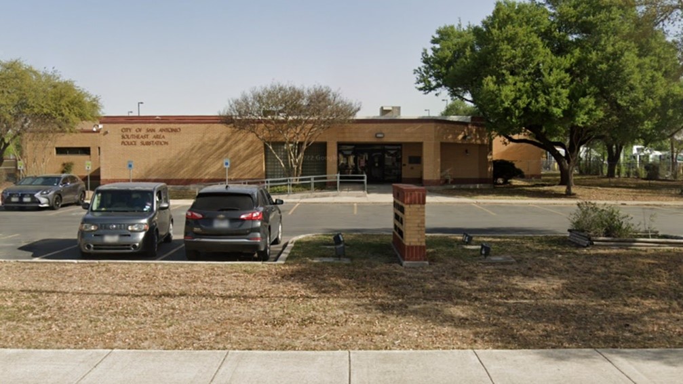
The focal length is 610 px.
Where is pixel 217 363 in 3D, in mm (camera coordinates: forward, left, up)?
(5785, 1187, -1638)

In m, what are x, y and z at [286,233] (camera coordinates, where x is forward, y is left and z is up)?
(16.80, 1.53, -1.16)

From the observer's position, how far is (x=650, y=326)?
7.04 metres

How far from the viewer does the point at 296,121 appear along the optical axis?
32.2m

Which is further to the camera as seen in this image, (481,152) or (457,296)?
(481,152)

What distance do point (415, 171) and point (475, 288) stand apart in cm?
2959

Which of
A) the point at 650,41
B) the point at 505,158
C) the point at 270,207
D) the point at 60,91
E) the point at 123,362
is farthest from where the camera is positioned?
the point at 505,158

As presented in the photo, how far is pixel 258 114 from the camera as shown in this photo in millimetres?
31562

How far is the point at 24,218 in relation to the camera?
21156mm

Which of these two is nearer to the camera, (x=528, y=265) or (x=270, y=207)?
(x=528, y=265)

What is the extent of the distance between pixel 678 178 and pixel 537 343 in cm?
4517

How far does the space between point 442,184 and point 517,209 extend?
1152 cm

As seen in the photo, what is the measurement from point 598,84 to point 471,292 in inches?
963

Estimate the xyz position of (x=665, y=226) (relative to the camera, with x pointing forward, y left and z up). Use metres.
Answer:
(18.50, -9.91, -1.05)

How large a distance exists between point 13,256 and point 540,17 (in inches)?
1056

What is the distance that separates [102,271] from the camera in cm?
1033

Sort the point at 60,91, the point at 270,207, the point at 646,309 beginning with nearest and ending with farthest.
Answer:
the point at 646,309
the point at 270,207
the point at 60,91

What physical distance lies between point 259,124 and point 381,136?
7.11 m

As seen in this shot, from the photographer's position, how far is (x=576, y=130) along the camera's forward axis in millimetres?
34938

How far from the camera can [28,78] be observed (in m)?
32.8

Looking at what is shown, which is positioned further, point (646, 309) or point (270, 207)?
point (270, 207)

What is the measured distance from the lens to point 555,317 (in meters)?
7.42

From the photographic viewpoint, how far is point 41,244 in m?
14.5
